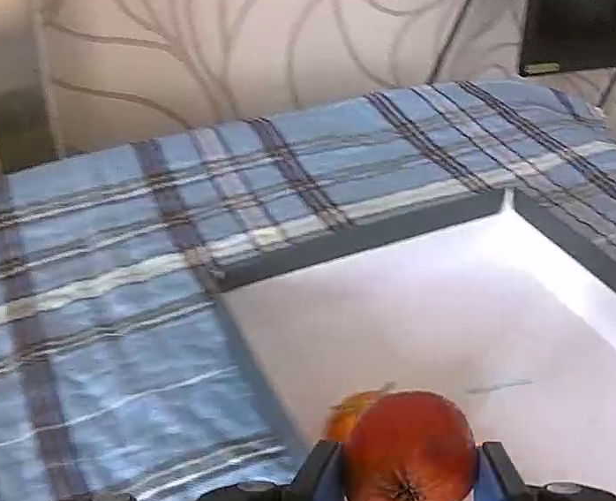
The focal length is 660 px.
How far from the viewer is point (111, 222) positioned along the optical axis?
39.7 cm

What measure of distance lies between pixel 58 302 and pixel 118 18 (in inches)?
11.42

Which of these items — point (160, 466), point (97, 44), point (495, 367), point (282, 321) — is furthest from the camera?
point (97, 44)

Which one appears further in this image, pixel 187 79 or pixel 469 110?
pixel 187 79

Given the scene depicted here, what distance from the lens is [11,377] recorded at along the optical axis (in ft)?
0.981

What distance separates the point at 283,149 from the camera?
1.484 ft

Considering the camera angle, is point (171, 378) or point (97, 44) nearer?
point (171, 378)

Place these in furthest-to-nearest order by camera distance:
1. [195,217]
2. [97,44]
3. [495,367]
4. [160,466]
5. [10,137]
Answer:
[97,44] → [10,137] → [195,217] → [495,367] → [160,466]

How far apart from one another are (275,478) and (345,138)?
28.0 centimetres

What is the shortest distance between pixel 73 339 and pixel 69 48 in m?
0.309

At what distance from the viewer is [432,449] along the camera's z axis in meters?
0.130

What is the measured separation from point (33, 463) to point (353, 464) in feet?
0.611

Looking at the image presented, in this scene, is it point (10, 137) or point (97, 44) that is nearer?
point (10, 137)

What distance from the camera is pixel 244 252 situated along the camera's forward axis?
37.4cm

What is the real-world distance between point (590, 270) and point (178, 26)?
41.3cm

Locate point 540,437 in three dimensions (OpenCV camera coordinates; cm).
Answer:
(9.6, 7.8, 25.5)

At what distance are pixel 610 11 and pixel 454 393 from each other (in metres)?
0.542

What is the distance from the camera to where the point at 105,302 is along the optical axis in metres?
0.342

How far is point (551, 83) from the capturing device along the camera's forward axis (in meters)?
0.751

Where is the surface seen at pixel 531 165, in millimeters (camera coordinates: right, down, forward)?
(157, -62, 447)

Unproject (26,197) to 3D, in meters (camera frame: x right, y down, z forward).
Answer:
(-0.182, -0.036, 0.398)

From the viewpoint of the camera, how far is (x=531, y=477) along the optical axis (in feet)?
0.782

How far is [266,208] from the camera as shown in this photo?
409 mm
